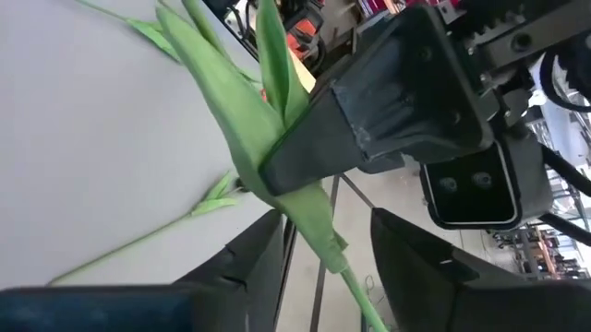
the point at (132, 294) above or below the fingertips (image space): below
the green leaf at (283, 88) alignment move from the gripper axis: 0.02 meters to the left, then 0.04 meters up
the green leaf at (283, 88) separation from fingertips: 0.05 meters
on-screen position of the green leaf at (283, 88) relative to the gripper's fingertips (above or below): above
